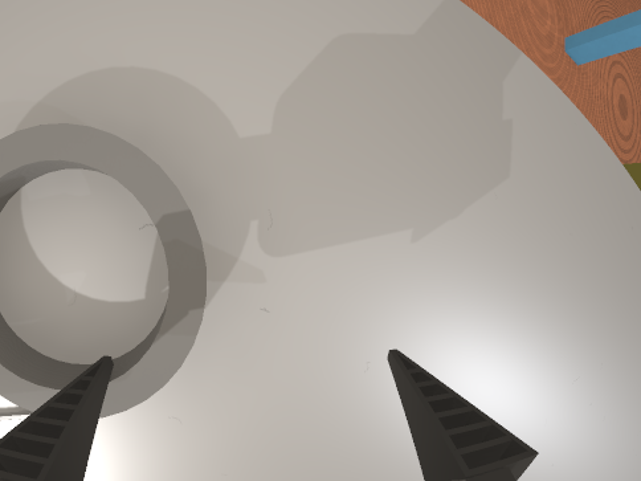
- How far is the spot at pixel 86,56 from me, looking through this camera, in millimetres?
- 112 mm or so.
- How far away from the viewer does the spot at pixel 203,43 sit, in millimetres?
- I'd say 128 mm.
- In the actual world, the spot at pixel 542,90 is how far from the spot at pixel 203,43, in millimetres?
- About 197 mm.
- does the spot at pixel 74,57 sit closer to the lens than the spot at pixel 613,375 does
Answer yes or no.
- yes
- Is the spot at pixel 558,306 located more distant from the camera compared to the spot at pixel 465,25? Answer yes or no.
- yes
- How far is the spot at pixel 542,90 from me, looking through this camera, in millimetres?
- I'd estimate 197 mm.
